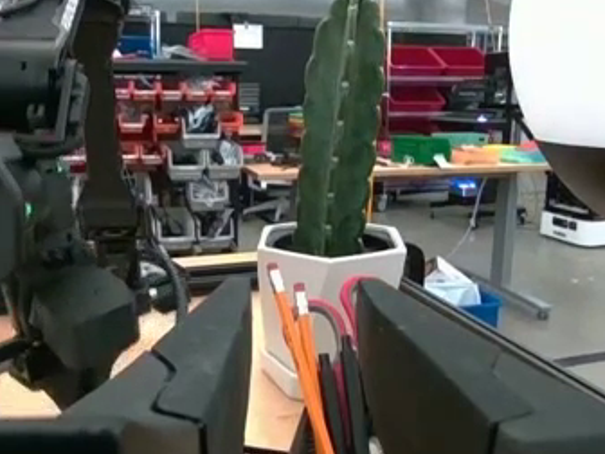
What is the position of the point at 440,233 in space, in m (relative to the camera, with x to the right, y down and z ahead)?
(0.978, 0.040, 4.331)

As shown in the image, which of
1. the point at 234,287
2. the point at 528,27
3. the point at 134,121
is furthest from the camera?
the point at 134,121

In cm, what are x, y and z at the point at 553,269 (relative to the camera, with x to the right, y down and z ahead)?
(155.2, 25.9, 380.9)

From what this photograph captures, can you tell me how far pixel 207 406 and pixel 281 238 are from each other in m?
0.497

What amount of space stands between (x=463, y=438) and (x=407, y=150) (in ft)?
9.047

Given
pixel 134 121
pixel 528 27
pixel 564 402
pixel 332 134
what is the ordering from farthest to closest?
pixel 134 121, pixel 332 134, pixel 528 27, pixel 564 402

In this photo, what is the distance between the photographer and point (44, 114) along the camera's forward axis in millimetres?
332

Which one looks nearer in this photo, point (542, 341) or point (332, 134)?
point (332, 134)

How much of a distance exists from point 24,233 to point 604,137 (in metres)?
0.261

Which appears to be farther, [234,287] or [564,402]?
[234,287]

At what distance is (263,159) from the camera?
2840 mm

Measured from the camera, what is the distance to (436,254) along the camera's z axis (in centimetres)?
382.0

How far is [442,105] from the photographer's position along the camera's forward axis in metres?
5.298

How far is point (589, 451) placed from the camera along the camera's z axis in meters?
0.048

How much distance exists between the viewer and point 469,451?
67 mm

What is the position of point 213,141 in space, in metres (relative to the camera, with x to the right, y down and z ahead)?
(-0.369, -0.351, 2.348)

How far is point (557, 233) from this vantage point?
14.415ft

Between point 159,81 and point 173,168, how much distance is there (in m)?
0.349

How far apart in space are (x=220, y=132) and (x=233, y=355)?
7.666 ft

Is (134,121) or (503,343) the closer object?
(503,343)

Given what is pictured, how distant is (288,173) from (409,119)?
292.1cm

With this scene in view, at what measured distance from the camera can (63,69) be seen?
347 millimetres

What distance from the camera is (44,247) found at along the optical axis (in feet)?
1.139
